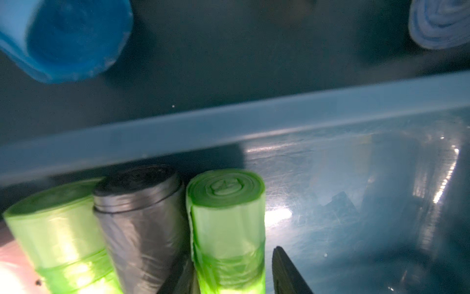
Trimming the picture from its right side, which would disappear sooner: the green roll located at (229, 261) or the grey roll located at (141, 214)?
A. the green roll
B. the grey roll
A
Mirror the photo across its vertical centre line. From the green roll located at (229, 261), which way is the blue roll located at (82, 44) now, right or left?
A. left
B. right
B
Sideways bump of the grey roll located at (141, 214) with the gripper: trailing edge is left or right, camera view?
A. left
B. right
B
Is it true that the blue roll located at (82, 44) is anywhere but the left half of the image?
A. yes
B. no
B
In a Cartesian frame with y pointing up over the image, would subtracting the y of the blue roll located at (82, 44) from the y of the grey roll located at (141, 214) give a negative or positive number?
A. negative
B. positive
A
